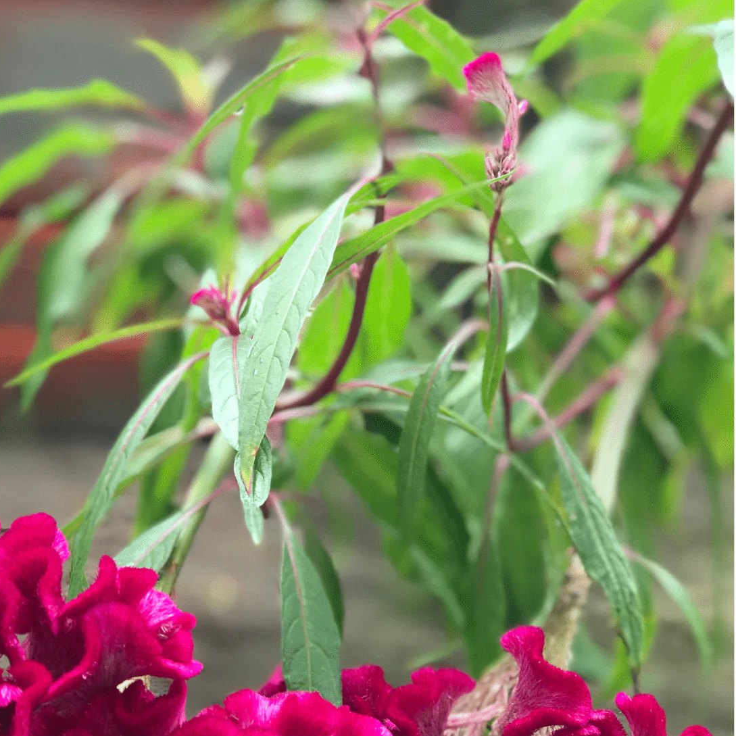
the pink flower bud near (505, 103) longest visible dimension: 3 cm.
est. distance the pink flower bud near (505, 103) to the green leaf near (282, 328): 8 cm.
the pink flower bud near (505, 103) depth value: 42 cm.
